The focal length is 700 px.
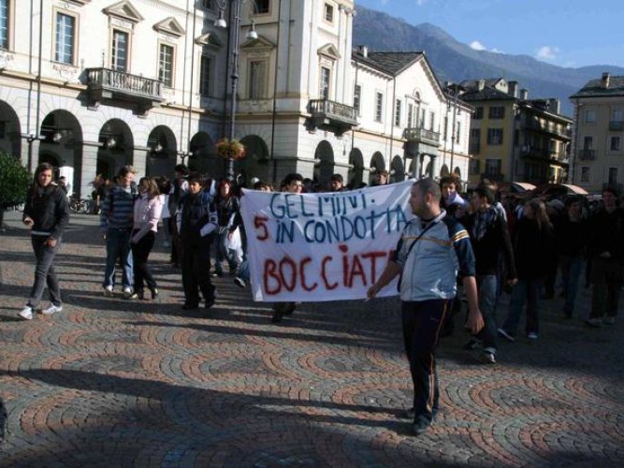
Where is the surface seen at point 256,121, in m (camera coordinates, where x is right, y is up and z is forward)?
(-3.29, 6.72, 41.86)

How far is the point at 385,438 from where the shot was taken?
5128 millimetres

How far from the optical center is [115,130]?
3844 centimetres

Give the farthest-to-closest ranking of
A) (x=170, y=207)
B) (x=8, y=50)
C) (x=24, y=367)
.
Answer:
(x=8, y=50)
(x=170, y=207)
(x=24, y=367)

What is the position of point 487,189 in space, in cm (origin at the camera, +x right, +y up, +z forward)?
(200, 50, 799)

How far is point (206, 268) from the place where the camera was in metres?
9.66

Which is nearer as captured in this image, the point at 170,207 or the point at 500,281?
the point at 500,281

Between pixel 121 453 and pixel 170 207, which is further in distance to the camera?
pixel 170 207

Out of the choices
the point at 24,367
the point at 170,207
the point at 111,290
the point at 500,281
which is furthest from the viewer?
the point at 170,207

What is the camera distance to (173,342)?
7.80 m

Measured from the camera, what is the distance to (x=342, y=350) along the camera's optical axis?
789 cm

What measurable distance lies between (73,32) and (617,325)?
95.7 feet

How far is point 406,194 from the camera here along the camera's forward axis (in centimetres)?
939

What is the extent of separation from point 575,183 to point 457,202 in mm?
73038

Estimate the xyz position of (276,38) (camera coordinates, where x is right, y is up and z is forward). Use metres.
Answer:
(-2.06, 11.32, 40.77)

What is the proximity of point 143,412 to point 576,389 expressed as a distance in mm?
4118

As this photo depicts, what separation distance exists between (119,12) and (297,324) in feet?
97.9

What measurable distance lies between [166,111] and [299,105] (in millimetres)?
7644

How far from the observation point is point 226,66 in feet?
138

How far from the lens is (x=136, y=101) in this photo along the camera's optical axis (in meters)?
35.9

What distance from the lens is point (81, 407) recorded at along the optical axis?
5.44m

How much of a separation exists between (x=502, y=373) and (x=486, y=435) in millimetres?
2040

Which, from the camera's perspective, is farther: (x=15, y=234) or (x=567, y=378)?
(x=15, y=234)
